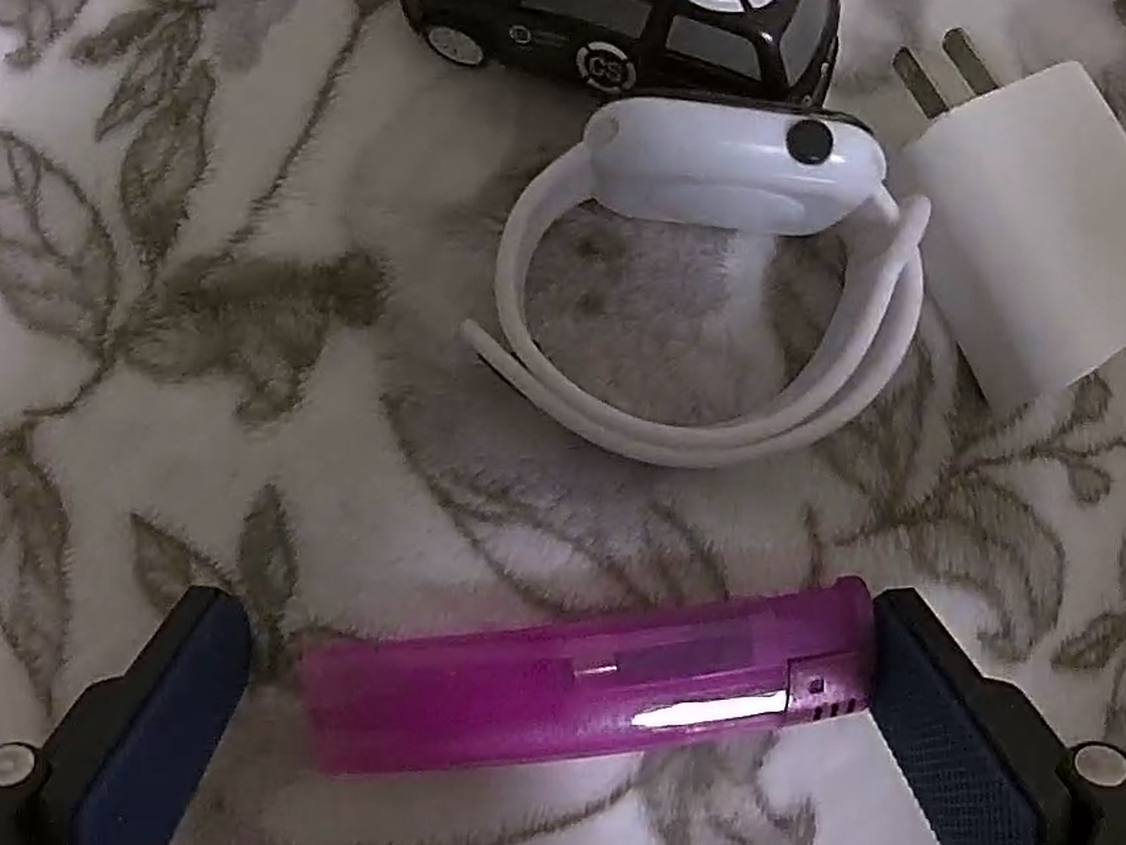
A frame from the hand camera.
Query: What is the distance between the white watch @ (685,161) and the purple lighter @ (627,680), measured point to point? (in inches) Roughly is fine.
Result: 3 inches
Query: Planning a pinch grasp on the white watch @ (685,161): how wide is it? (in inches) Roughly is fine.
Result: 2 inches
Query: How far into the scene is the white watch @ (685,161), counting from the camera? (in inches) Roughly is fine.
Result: 4 inches
